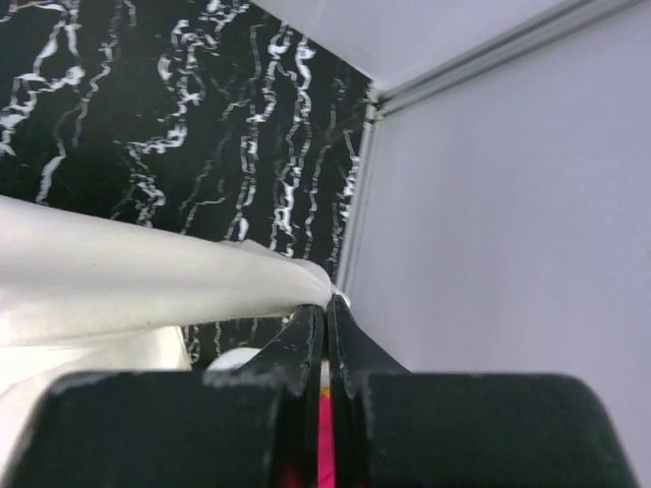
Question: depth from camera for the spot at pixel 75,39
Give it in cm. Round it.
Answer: The depth is 39 centimeters.

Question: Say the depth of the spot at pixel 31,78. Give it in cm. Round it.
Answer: Around 37 centimeters.

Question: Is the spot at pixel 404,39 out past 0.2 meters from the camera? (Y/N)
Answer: Y

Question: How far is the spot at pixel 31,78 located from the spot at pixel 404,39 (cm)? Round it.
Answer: Just about 42 centimeters.

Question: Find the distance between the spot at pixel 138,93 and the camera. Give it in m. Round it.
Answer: Around 0.42 meters.

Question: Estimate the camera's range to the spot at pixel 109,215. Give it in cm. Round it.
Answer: Approximately 40 centimeters.

